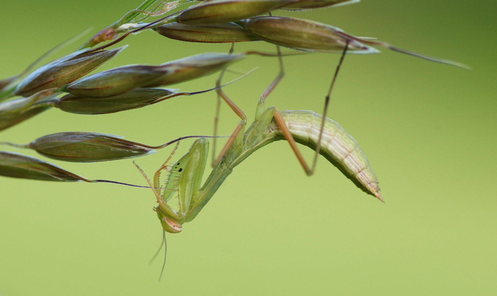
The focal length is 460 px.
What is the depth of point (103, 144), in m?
0.04
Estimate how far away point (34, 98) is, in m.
0.03
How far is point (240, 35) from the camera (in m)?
0.04
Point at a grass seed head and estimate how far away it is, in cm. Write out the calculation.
Location: (302, 34)
Edges: (240, 22), (378, 51)
Size in pixels = √((378 - 240)² + (51 - 22)²) = 141 px
Real size ≈ 1.1 cm
Depth = focal length · real size / size in pixels = 460 · 1.1 / 141 = 3.6 cm
